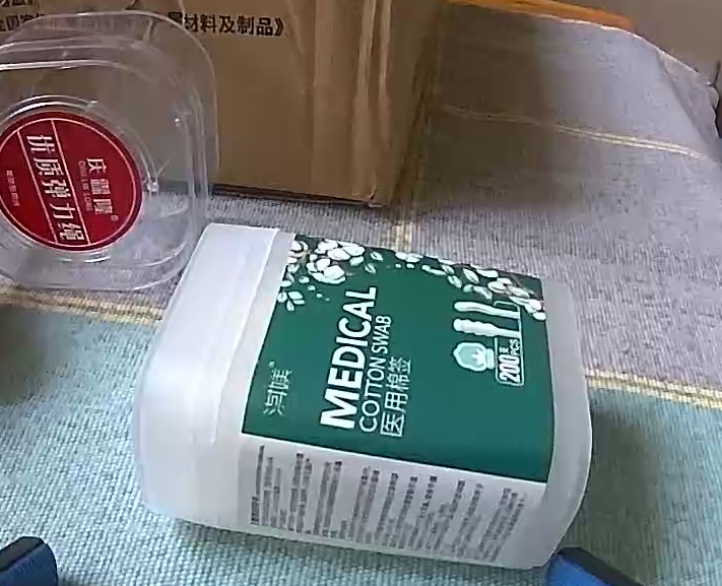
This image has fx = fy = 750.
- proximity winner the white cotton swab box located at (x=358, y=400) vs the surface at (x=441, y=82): The white cotton swab box located at (x=358, y=400).
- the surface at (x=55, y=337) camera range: 0.193 meters.
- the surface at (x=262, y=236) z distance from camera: 0.161 meters.
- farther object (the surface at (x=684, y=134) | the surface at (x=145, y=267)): The surface at (x=684, y=134).
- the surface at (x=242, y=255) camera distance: 0.155 meters.
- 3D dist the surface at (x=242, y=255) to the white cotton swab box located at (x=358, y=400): 0.044 meters.
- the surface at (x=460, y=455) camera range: 0.125 meters.
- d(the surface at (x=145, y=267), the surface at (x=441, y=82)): 0.184 meters.
